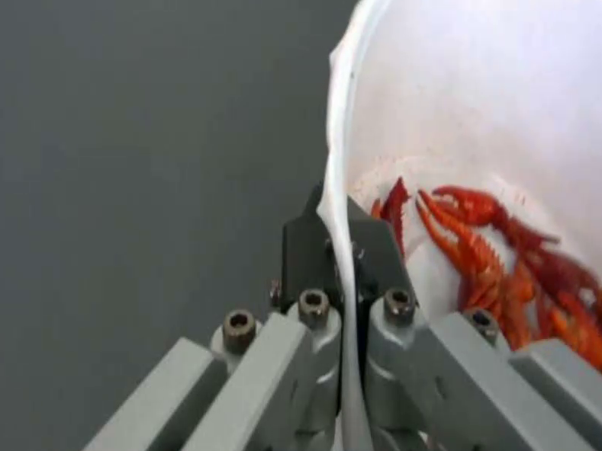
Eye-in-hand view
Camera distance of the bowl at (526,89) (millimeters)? 202 millimeters
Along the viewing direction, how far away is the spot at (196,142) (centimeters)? 21.7 centimeters
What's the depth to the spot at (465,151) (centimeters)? 22.4 centimeters
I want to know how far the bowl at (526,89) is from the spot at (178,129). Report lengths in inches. 7.8 inches
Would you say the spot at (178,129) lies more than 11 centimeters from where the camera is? yes
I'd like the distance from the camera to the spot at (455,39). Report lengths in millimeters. 191 millimeters
